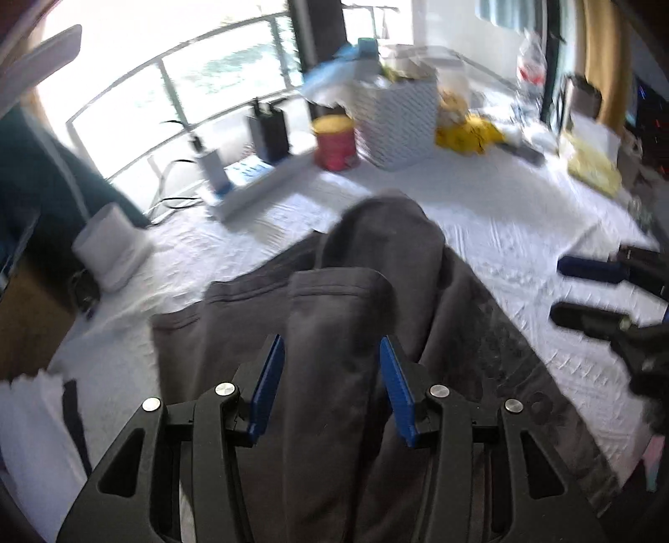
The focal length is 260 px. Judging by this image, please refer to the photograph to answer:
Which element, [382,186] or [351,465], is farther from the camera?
[382,186]

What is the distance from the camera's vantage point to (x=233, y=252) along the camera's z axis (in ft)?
0.818

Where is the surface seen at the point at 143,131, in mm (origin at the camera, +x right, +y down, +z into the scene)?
(-1200, -919, 1113)

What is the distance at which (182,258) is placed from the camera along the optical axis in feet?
0.837

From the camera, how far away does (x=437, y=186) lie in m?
0.271

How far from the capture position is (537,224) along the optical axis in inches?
8.53

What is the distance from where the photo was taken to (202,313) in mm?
193

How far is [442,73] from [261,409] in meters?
0.384

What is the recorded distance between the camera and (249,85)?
4.216 feet

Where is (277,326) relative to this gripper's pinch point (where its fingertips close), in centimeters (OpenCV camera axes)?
(-3.8, 0.1, 4.7)

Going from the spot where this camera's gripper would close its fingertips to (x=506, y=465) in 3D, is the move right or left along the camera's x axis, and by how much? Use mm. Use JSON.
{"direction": "right", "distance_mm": 46}

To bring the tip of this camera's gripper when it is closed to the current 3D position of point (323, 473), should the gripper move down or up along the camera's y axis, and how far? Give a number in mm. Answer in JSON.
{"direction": "down", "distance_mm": 69}

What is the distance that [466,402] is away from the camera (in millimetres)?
66

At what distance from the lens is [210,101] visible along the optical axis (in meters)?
1.229

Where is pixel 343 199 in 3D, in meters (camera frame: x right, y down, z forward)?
(0.012, -0.085, 0.277)

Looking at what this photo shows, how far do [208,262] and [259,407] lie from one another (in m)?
0.210

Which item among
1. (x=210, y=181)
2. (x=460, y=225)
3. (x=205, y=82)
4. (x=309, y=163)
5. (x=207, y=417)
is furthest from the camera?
(x=205, y=82)

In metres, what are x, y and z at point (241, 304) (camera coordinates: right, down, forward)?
(-0.071, 0.022, 0.191)

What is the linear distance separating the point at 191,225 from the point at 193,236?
0.025 metres

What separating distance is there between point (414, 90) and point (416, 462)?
345 mm

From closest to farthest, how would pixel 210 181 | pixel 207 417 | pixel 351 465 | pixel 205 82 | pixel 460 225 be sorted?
pixel 207 417 → pixel 351 465 → pixel 460 225 → pixel 210 181 → pixel 205 82

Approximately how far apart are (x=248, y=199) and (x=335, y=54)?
0.890ft

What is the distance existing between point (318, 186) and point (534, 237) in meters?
0.254

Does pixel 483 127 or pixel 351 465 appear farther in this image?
pixel 483 127

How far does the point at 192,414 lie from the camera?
0.212 feet

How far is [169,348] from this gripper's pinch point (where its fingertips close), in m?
0.146

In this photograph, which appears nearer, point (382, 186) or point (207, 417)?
point (207, 417)
